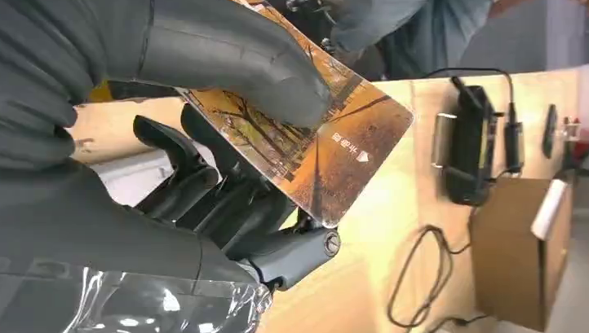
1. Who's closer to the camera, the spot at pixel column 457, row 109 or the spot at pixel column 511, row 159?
the spot at pixel column 457, row 109
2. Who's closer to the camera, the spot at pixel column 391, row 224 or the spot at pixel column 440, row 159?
the spot at pixel column 391, row 224
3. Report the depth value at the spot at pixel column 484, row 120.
52.1 centimetres
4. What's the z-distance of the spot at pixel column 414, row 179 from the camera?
50.7 centimetres
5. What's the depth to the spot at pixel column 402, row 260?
50.0 centimetres
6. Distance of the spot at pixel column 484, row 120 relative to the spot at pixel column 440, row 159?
8.7 centimetres
